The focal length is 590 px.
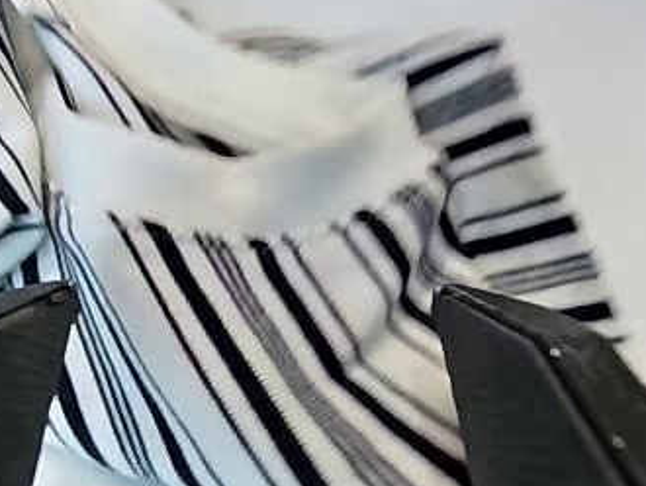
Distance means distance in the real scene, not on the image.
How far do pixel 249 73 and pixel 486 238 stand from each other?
0.225 ft

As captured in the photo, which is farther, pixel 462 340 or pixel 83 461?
pixel 83 461

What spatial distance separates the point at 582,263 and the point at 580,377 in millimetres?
81

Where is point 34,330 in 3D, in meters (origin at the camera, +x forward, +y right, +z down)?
(0.083, -0.042, 0.013)

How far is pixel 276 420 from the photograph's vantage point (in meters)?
0.110

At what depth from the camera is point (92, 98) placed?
0.476 feet

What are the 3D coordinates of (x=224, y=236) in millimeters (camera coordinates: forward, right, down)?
(127, -22, -1)

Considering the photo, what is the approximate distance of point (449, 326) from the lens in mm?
93

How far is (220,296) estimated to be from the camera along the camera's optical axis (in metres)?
0.121

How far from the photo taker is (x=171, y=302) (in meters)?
0.121

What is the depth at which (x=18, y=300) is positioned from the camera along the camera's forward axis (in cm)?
8.3

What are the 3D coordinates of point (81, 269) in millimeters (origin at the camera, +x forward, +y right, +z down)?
(126, -53, 6)

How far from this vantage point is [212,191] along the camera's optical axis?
0.429 ft

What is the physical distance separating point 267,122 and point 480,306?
7.4cm

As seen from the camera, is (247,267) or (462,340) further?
(247,267)

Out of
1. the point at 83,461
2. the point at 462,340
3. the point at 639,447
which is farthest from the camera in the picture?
the point at 83,461

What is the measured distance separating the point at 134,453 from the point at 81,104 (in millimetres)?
85

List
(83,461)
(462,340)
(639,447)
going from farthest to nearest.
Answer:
(83,461), (462,340), (639,447)

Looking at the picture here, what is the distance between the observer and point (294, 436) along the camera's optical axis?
109 millimetres

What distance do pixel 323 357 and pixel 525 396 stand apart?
45 mm

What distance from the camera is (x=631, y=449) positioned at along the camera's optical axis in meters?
0.059
